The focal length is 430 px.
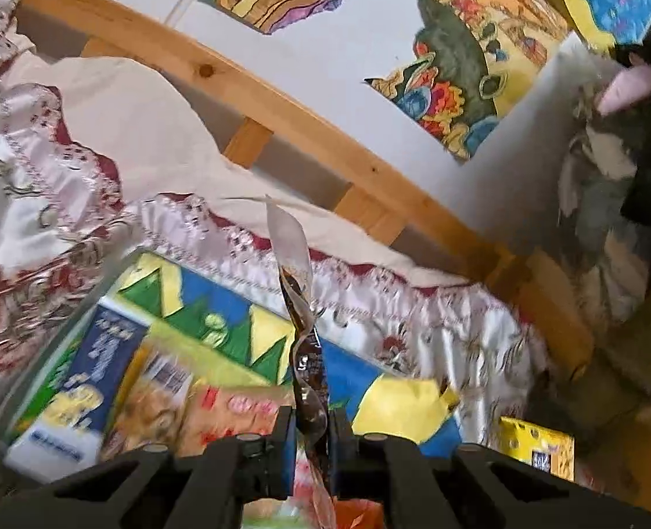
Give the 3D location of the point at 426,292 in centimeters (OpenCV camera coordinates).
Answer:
(15.5, 4.1, 64.8)

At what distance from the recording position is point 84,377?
0.714ft

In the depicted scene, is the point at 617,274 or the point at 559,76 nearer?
the point at 617,274

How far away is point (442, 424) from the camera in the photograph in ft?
1.347

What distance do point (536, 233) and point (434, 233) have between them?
278 millimetres

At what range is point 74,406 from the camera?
0.639ft

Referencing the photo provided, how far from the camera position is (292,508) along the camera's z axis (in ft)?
0.755

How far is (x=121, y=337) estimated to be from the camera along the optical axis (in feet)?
0.907

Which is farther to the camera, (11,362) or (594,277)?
(594,277)

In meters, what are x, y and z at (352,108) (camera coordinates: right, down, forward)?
(0.043, -0.250, 0.657)

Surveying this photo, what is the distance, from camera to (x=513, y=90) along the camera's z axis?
26.64 inches

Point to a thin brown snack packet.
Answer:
(302, 330)

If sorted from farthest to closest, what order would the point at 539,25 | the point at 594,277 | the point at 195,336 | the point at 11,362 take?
the point at 539,25
the point at 594,277
the point at 195,336
the point at 11,362

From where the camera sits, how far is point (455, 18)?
60.2 centimetres

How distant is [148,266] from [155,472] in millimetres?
330

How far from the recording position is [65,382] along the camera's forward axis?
0.666 feet

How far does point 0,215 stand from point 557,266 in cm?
83.1

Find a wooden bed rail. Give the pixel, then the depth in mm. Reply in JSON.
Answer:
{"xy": [215, 80], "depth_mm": 541}

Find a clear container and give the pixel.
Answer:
(35,370)

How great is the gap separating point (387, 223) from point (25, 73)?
0.567 m

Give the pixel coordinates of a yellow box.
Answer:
(536, 446)
